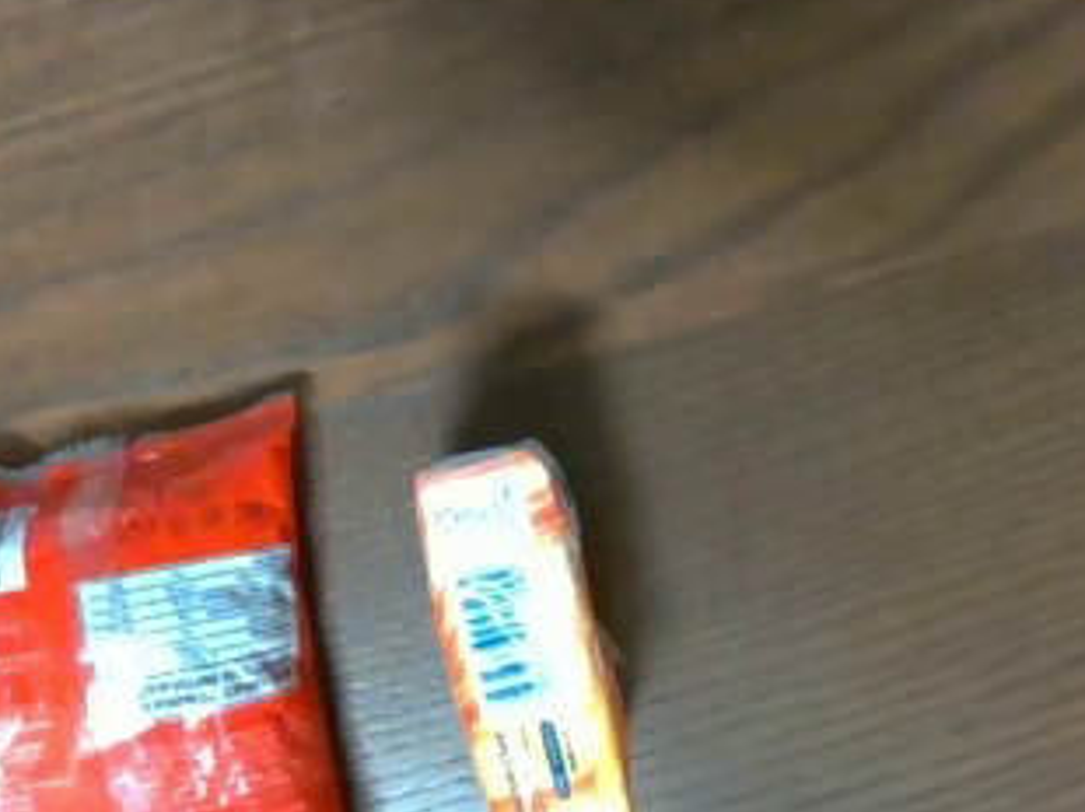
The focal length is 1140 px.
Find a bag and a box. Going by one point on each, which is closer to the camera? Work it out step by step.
Bag: at (124, 754), depth ≈ 23.4 cm
Box: at (526, 649), depth ≈ 20.8 cm
Compare the depths: 20.8 < 23.4
Closer: box
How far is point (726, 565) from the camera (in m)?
0.259
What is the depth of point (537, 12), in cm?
25.9
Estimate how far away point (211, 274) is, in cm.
26.2
